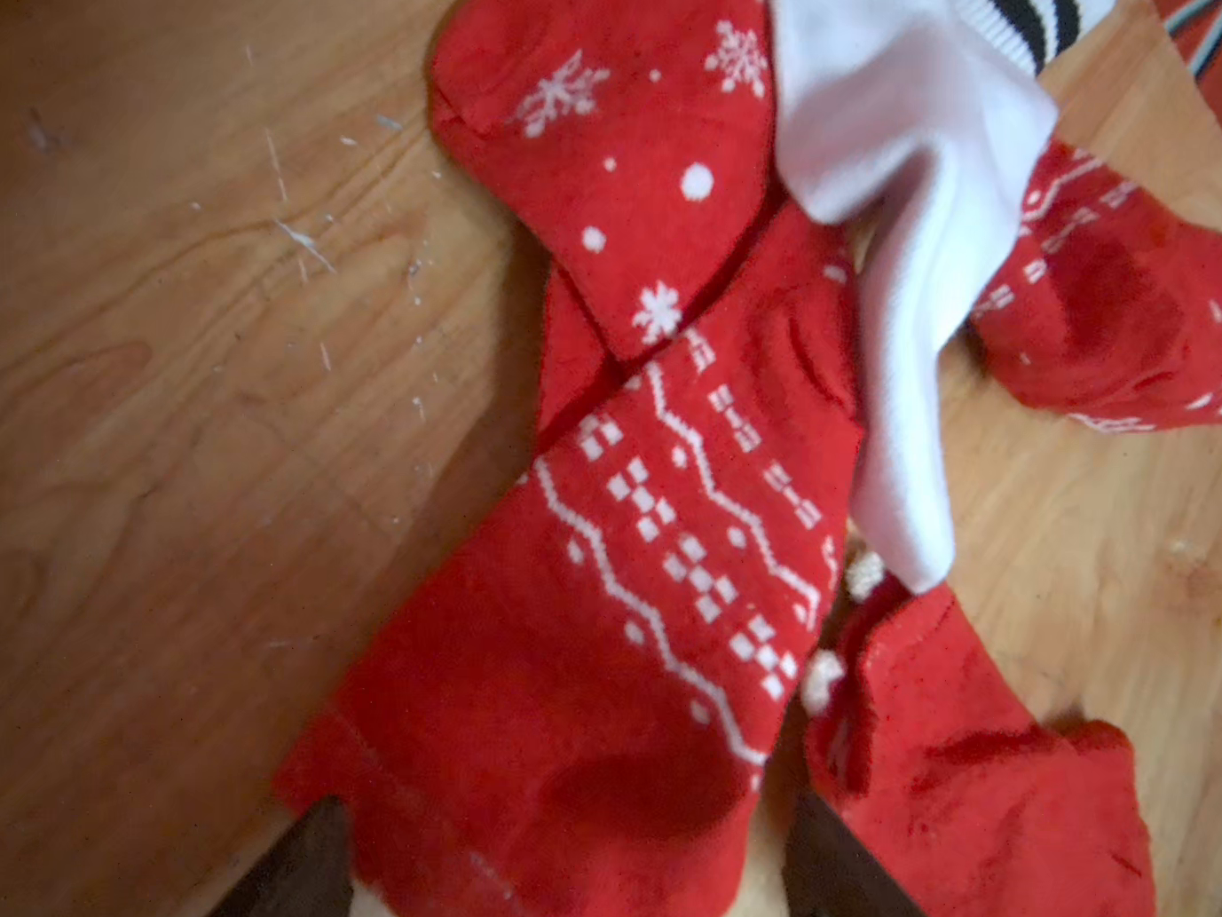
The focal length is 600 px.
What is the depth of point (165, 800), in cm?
10.0
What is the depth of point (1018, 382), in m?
0.167
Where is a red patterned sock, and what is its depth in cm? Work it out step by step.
Position in the image: (539, 744)
Opposite edges: (511, 493), (776, 733)
Span in pixels = sqrt((776 - 511)**2 + (733 - 493)**2) = 358 px
Real span ~ 6.1 cm
Distance from the camera = focal length * real span / span in pixels = 600 * 6.1 / 358 = 10.2 cm
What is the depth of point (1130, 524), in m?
0.200
